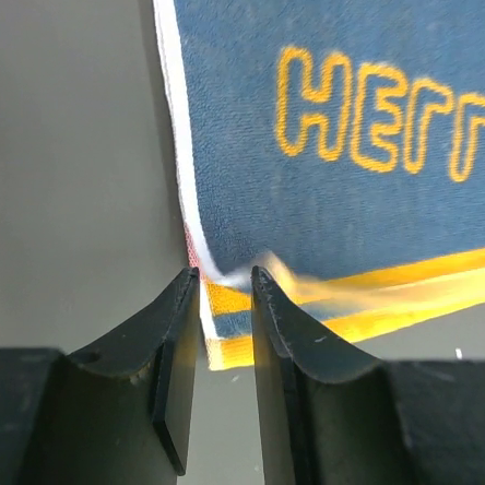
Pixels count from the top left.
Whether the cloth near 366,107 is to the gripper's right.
Yes.
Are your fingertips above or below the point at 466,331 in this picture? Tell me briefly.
In the picture, the fingertips are above the point at 466,331.
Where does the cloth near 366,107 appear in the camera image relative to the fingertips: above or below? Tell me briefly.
The cloth near 366,107 appears above the fingertips in the camera image.
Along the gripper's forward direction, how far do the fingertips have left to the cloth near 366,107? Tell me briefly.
Measured along the approach axis, the fingertips are short of the cloth near 366,107 by 96mm.
